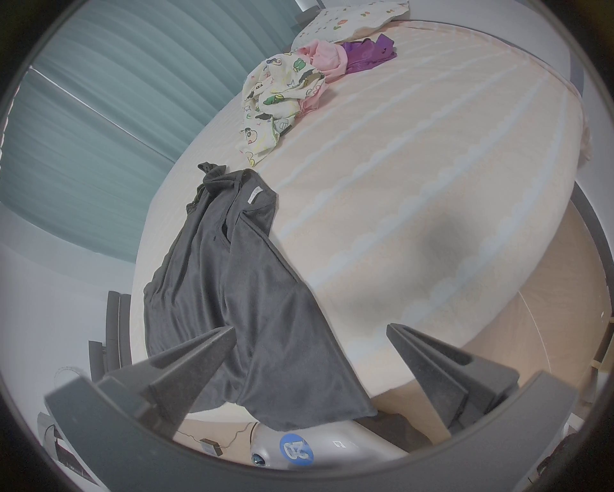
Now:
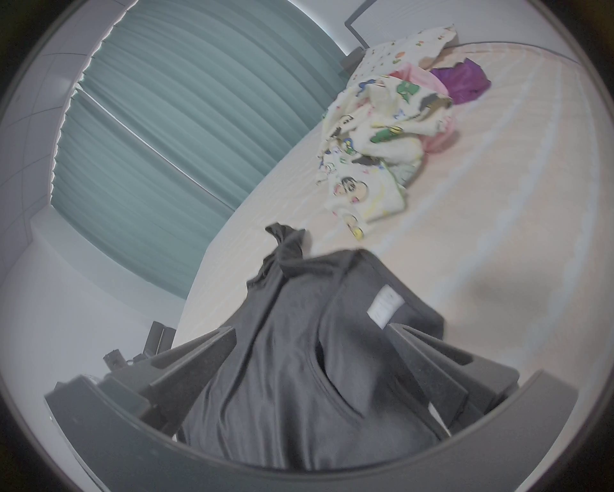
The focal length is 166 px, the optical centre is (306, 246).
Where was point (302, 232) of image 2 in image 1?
[223, 167]
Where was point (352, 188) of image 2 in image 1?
[249, 135]
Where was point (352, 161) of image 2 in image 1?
[255, 117]
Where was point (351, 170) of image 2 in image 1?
[251, 123]
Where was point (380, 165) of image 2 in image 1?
[269, 119]
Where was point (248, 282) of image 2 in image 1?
[188, 206]
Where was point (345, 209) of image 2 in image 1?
[246, 148]
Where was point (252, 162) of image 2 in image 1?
[193, 112]
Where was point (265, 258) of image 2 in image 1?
[198, 188]
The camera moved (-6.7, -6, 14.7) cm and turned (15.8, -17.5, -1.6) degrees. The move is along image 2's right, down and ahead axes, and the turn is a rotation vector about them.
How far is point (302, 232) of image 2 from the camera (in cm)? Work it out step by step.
In image 1: (223, 167)
Lens distortion: too large to triangulate
Depth ≈ 26.0 cm
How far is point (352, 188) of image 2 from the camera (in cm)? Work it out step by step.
In image 1: (249, 135)
Lens distortion: too large to triangulate
Depth ≈ 19.5 cm
